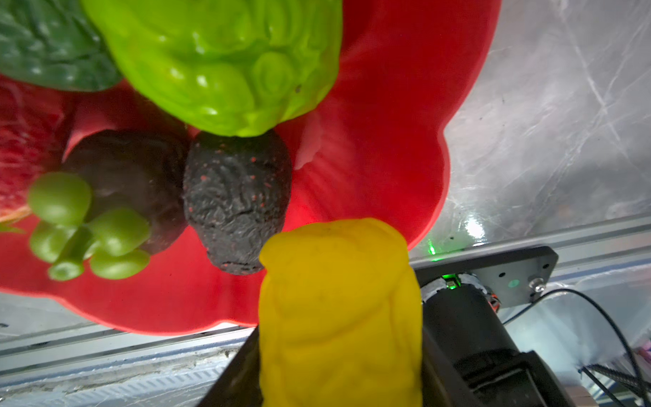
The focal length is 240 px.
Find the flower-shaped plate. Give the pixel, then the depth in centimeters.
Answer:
(385,136), 12.0 centimeters

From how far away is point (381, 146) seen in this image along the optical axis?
12.3 cm

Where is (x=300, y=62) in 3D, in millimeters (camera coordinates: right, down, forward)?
(-7, -37, 66)

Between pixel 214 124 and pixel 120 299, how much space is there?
147 millimetres

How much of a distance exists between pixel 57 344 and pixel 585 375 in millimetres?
651

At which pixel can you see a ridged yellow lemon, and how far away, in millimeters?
(339,314), 68 millimeters

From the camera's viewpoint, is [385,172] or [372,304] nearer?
[372,304]

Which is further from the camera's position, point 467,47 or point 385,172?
point 385,172

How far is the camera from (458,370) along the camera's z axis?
0.078 meters

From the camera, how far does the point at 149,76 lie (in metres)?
0.062

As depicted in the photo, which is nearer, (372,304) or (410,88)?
(372,304)

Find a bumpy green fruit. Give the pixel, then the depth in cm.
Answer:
(223,55), 5.8 cm

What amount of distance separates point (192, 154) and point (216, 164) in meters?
0.013

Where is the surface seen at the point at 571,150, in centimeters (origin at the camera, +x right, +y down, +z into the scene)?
(16.8, -3.4, 15.5)

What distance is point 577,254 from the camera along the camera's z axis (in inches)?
8.31

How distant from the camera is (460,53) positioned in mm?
80

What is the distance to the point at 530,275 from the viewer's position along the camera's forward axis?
209mm

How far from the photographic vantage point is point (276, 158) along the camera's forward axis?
106mm

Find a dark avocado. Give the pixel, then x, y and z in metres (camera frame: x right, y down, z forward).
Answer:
(237,199), at (-0.036, -0.002, 0.101)

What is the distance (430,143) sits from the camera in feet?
0.323

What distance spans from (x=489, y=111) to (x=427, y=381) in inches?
5.40
